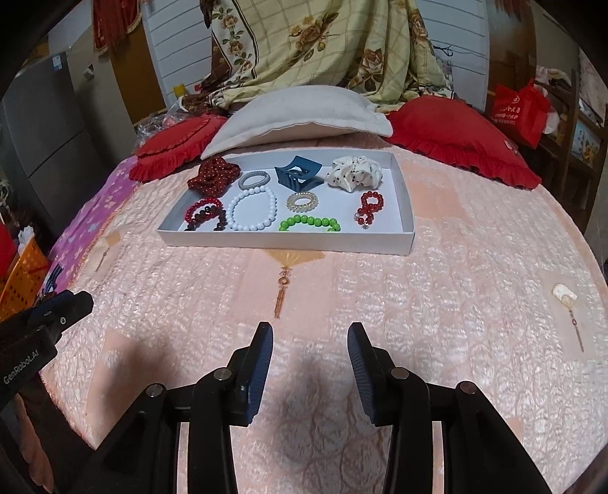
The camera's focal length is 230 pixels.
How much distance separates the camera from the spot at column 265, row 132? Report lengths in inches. It's roughly 16.5in from the lens.
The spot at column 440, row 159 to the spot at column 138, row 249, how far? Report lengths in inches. Roughly 22.6in.
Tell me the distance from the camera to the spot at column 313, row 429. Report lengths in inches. Roughly 5.9in.
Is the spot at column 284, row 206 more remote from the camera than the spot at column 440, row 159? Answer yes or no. no
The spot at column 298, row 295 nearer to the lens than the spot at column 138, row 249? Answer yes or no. yes
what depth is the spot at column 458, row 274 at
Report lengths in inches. Roughly 8.5in from the viewpoint.
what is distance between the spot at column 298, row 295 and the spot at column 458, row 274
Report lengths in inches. About 6.9in apart.
